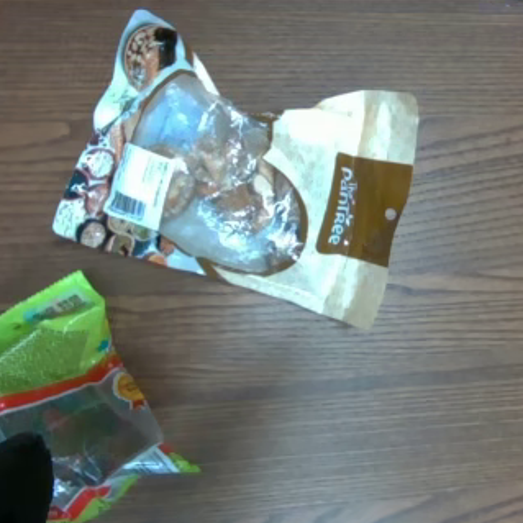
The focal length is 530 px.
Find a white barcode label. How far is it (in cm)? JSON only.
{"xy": [136, 187], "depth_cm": 34.0}
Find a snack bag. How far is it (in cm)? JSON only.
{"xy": [253, 200], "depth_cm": 35.5}
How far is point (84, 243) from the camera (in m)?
0.354
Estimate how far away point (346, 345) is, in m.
0.389
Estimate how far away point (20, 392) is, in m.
0.300
